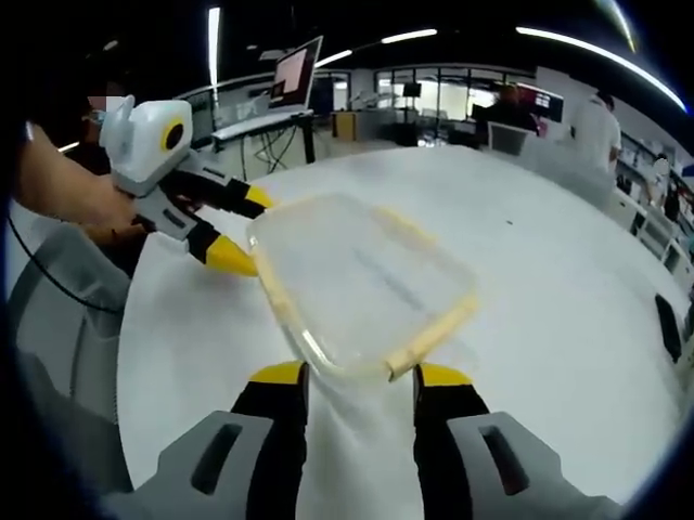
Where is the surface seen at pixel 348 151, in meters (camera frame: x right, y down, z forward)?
(-0.145, -2.078, 3.873)

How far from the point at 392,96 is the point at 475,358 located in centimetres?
600.9

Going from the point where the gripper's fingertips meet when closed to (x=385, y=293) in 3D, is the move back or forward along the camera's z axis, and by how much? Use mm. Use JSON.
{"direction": "forward", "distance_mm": 55}

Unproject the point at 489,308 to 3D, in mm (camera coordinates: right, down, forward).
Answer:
(129, 43, 193)

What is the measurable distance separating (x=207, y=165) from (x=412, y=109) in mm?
5484

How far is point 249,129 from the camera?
458 millimetres

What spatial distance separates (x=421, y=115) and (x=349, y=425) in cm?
554.0

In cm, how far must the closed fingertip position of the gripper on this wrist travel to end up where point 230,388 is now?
11.7

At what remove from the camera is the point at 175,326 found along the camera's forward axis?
0.18 m

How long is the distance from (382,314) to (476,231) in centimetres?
22.1

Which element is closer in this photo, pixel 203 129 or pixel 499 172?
pixel 499 172

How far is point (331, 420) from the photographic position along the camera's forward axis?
4.97 inches

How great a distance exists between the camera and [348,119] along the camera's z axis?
13.837 feet

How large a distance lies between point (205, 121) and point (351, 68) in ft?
12.52

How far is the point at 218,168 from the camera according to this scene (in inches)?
7.39

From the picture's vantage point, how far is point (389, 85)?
4433mm

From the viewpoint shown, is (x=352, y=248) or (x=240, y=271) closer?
(x=240, y=271)

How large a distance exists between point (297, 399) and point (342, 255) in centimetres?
16.3

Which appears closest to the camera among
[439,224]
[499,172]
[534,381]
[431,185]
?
[534,381]

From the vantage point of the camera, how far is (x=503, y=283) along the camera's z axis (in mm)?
217

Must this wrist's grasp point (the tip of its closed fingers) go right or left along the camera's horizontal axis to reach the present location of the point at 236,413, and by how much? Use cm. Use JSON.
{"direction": "left", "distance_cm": 5.3}

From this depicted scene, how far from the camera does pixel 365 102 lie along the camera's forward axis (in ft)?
15.05

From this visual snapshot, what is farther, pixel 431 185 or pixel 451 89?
pixel 451 89

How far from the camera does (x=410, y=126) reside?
421.3cm

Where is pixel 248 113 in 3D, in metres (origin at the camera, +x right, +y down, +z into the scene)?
(-2.645, -3.711, 4.298)

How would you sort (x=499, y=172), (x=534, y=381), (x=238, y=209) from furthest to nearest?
1. (x=499, y=172)
2. (x=238, y=209)
3. (x=534, y=381)

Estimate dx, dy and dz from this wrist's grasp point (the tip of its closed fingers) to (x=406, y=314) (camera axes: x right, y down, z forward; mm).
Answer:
(25, -18, 35)
